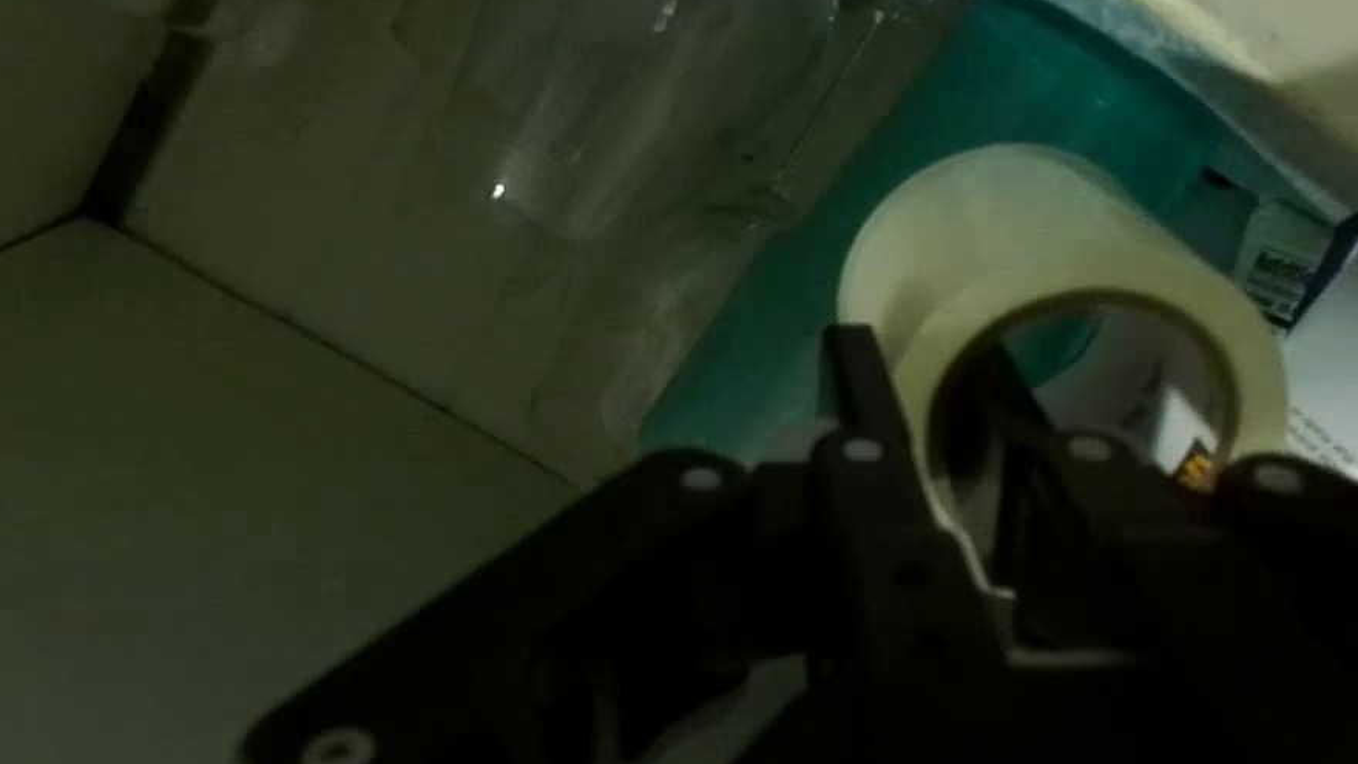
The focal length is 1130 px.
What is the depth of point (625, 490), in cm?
11.8
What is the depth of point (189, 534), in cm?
34.7
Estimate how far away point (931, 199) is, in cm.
17.6
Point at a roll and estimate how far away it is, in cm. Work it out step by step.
Pixel: (1003, 243)
Edges: (838, 308), (1247, 300)
Apparent span = √((1247 - 838)² + (308 - 300)²) = 409 px
Physical span ≈ 5.8 cm
Distance = focal length · physical span / apparent span = 1130 · 5.8 / 409 = 16.0 cm
